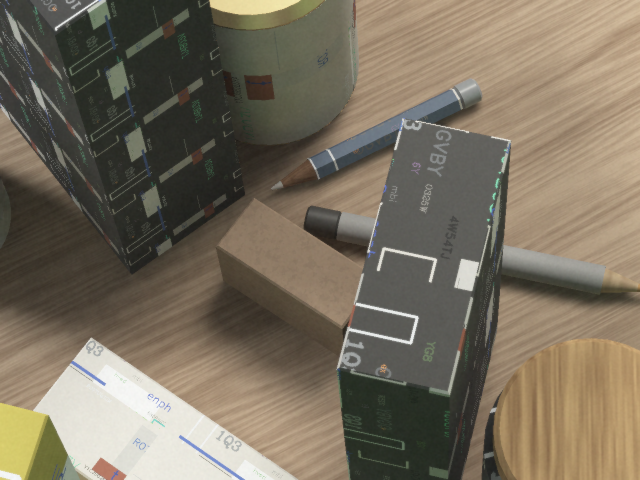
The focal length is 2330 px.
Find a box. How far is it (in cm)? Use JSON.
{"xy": [425, 307], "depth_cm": 73.5}
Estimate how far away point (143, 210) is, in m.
0.90
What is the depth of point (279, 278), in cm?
89.5
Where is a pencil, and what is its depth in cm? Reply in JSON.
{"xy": [382, 134], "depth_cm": 94.7}
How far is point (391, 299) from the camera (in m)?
0.74
